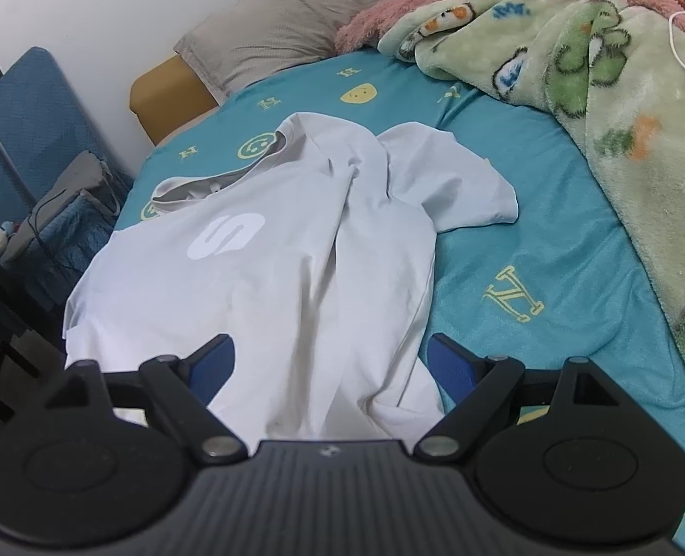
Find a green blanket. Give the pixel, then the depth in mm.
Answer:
(626, 106), 244 mm

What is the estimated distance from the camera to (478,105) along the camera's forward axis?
46.2 centimetres

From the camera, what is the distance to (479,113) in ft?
1.47

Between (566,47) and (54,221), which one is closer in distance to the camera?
(566,47)

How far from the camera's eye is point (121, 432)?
0.181 feet

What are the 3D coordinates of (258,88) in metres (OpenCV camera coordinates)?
(-0.194, -0.436, 0.765)

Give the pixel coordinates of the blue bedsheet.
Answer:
(526,241)

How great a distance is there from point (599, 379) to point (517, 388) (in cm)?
2.3

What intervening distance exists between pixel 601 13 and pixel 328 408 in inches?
20.39

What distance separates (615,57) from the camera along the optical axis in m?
0.26

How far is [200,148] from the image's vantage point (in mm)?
693

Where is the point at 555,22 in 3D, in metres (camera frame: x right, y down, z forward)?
(0.284, -0.325, 0.341)

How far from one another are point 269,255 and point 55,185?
1.13 m

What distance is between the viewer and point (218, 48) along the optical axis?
0.79 meters

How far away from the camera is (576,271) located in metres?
0.26

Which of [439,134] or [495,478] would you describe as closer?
[495,478]

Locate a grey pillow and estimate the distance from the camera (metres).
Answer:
(295, 21), 0.775 metres

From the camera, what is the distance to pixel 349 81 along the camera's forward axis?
0.67 meters

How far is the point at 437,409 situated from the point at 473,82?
1.525 feet
